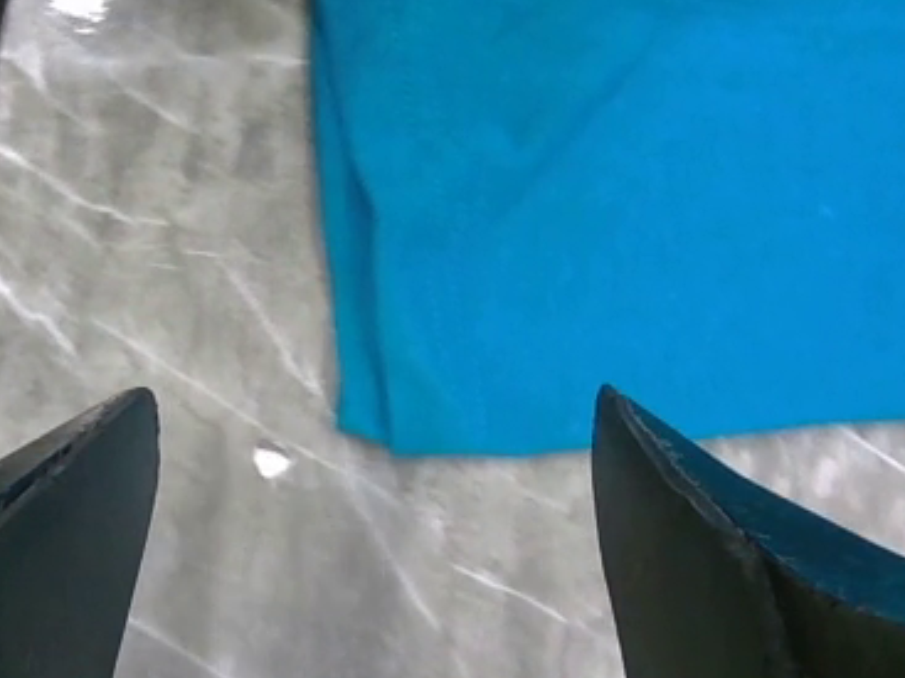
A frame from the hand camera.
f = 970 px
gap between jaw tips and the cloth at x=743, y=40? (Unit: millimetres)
Roughly 132 millimetres
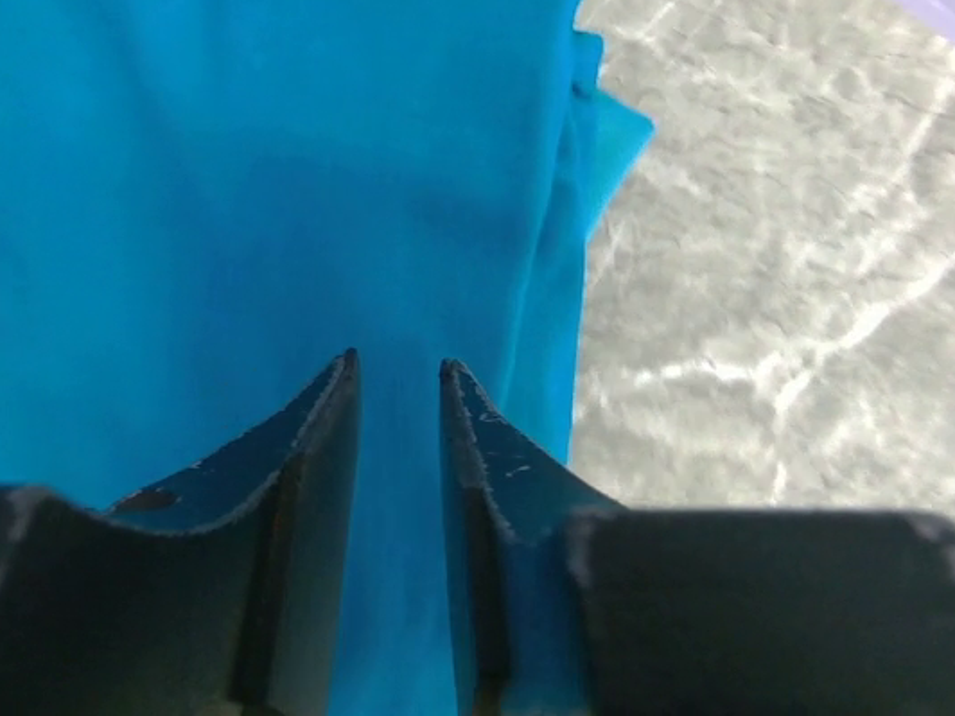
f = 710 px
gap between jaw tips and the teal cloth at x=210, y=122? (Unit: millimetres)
Roughly 77 millimetres
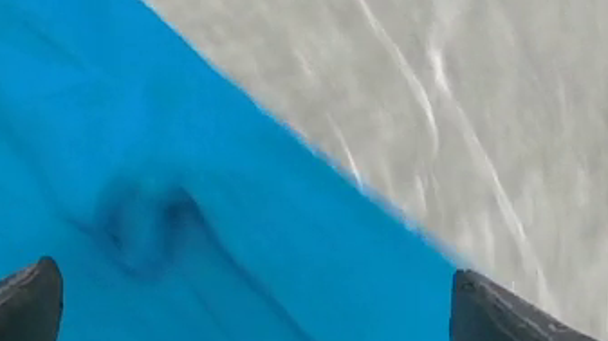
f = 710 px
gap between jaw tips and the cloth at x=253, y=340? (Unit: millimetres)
Roughly 261 millimetres
